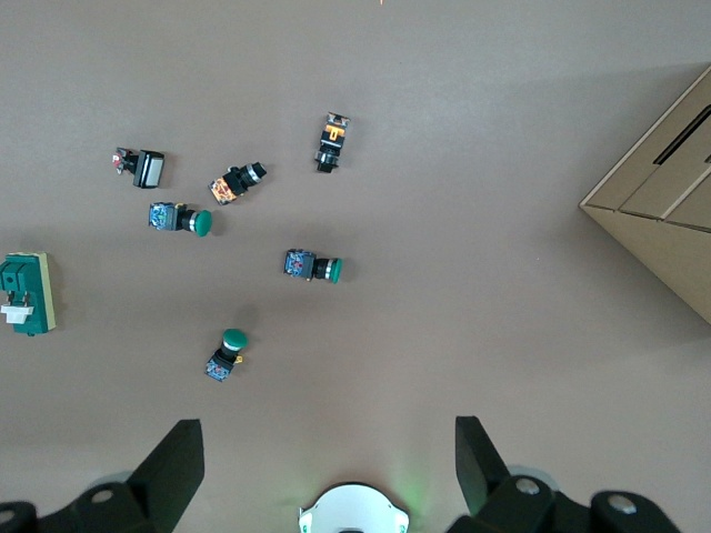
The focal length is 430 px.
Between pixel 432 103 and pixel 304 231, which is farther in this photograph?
pixel 304 231

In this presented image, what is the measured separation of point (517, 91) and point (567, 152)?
109 mm

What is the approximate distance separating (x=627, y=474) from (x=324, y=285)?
60.1 centimetres

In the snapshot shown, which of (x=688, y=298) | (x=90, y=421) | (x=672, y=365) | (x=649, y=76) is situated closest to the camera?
(x=649, y=76)

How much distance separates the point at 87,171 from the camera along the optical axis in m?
0.608

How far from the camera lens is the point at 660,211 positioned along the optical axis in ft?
1.473

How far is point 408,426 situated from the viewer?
0.702 m

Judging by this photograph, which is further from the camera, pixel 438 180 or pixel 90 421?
pixel 90 421

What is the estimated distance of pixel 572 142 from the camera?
0.586 meters

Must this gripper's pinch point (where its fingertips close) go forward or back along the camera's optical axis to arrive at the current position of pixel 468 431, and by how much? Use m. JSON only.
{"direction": "back", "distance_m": 0.027}

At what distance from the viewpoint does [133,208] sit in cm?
62.0

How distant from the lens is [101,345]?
67.7cm

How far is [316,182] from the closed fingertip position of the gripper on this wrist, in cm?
48.0

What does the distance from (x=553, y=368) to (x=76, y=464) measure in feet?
2.678

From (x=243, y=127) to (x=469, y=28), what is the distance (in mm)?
325

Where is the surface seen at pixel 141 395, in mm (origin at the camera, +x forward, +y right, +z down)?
(698, -354, 209)

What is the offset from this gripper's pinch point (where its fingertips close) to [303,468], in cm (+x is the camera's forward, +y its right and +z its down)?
(56.2, -8.1, 27.9)

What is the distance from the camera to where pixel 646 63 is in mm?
559

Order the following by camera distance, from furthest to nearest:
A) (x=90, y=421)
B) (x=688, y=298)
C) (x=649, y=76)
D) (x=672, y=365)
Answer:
(x=90, y=421), (x=672, y=365), (x=688, y=298), (x=649, y=76)

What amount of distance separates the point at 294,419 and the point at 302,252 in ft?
0.940

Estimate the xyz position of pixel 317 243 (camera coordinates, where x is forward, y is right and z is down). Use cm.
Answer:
(62.8, -6.0, -3.6)

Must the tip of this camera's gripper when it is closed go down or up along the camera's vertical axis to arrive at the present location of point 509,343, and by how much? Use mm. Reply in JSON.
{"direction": "down", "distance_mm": 57}

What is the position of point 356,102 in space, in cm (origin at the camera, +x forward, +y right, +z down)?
(57.9, -0.3, -22.4)

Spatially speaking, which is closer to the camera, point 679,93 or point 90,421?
point 679,93

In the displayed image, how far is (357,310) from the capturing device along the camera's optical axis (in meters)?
0.653

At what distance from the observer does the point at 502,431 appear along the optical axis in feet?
2.301

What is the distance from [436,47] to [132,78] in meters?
0.408
